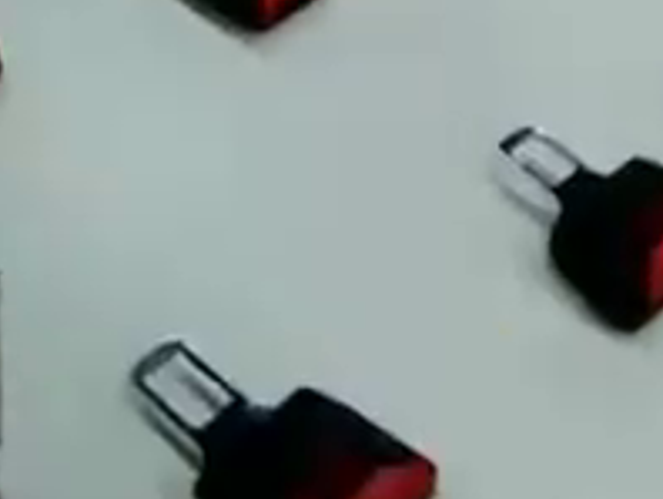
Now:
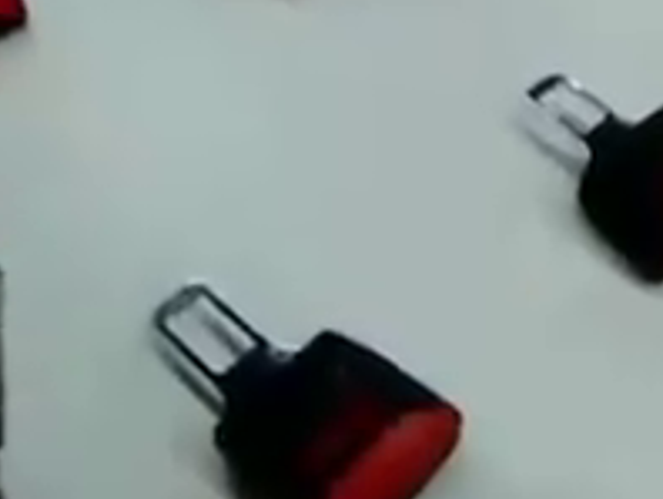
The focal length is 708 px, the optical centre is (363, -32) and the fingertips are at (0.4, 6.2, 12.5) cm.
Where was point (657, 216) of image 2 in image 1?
[628, 267]
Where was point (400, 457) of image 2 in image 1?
out of view
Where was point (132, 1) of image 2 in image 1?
[106, 52]
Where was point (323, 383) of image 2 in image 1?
[301, 438]
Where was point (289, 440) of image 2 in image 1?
[269, 493]
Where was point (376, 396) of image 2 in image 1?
[353, 451]
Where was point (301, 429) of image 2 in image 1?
[280, 482]
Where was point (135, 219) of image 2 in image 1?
[113, 269]
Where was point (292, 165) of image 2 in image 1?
[267, 219]
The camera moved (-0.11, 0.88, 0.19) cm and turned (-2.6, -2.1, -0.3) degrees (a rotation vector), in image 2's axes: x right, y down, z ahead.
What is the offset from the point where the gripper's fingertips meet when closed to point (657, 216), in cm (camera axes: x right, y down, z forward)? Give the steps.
Same point in image 1: (628, 267)
Lens distortion: too large to triangulate
Estimated depth ~ 19.3 cm
Right of the camera ~ 9.0 cm
Down from the camera ~ 7.5 cm
Offset = (right, down, depth) - fingertips = (9.0, 7.5, 19.3) - (0.4, 6.2, 12.5) = (8.6, 1.3, 6.8) cm
If I closed now, would that point be between the fingertips? no
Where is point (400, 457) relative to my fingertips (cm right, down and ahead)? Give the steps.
Same point in image 1: out of view, so can't triangulate
Estimated depth ~ 13.7 cm
Right of the camera ~ 0.9 cm
Down from the camera ~ 11.4 cm
Offset = (right, down, depth) - fingertips = (0.9, 11.4, 13.7) - (0.4, 6.2, 12.5) = (0.5, 5.2, 1.2) cm
If I closed now, would that point be between the fingertips? no
